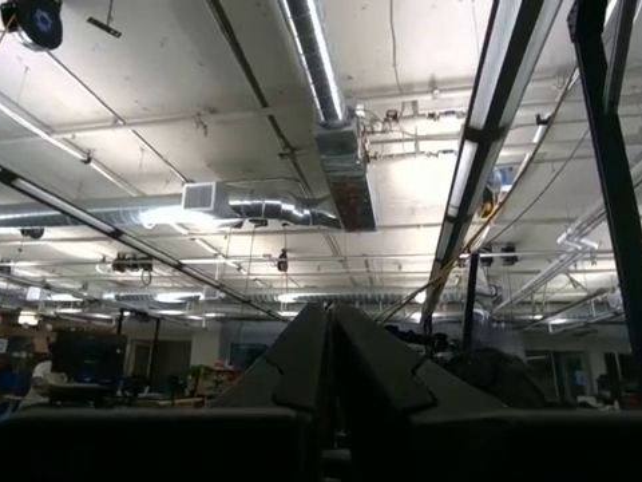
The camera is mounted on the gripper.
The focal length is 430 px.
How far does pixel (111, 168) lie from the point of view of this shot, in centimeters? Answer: roughly 312.5 cm
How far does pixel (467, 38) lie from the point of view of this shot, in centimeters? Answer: roughly 203.5 cm
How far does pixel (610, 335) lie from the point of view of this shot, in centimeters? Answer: roughly 421.8 cm
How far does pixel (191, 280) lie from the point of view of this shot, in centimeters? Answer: roughly 458.1 cm
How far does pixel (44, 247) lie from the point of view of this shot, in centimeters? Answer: roughly 436.1 cm
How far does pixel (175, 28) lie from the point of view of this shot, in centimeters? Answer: roughly 203.1 cm
